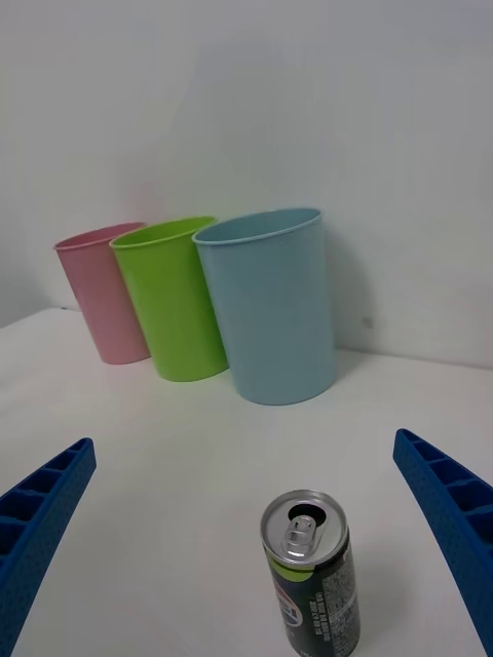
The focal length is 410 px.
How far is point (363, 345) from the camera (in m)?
0.60
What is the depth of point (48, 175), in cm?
86.5
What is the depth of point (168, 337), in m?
0.59
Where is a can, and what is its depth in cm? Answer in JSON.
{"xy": [308, 575], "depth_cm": 21.9}
